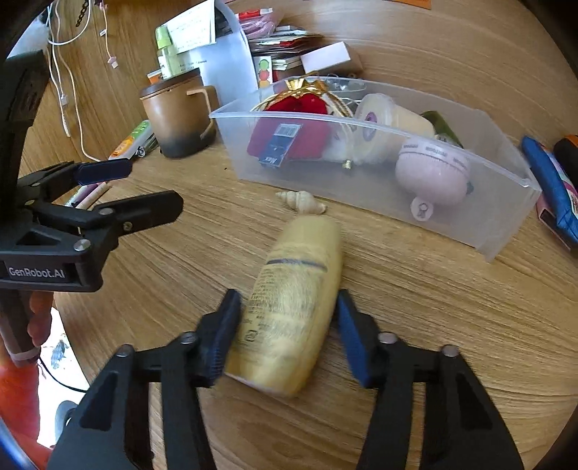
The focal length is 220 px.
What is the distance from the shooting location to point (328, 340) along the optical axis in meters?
0.113

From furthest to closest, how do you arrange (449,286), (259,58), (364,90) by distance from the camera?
(259,58)
(364,90)
(449,286)

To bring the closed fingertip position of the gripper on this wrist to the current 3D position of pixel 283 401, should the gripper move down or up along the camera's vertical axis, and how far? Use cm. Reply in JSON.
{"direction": "down", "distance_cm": 4.6}

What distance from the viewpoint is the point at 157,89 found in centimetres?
18.7

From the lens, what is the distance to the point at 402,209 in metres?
0.149

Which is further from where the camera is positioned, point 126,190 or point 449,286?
point 126,190

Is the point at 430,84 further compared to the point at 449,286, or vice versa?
the point at 430,84

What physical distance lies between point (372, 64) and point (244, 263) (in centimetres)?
35.5

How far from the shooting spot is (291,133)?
14.5 cm

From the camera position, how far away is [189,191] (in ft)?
0.714

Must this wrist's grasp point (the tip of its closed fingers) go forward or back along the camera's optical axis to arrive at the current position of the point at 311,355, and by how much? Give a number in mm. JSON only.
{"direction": "back", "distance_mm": 41}

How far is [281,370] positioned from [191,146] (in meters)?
0.283

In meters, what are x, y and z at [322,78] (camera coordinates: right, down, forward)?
(0.047, -0.207, 0.229)

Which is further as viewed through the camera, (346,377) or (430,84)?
(430,84)

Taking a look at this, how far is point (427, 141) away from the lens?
0.323 feet

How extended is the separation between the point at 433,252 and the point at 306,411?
0.135 metres

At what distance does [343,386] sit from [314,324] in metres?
0.042

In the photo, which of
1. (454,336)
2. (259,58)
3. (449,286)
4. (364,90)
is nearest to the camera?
(454,336)

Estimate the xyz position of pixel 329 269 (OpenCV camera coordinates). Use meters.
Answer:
(0.022, 0.014, 0.110)

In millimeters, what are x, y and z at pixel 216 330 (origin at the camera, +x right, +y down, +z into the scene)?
(-27, 35, 79)

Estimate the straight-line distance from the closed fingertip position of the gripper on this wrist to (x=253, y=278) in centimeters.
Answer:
2.9

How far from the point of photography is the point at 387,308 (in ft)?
0.393

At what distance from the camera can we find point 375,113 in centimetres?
15.9

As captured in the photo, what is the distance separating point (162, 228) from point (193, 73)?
0.640 ft

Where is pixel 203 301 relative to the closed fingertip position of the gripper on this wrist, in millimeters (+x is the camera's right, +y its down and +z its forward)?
(-55, 3, 7)

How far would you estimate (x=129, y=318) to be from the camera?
13.0 centimetres

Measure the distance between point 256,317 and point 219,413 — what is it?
63 millimetres
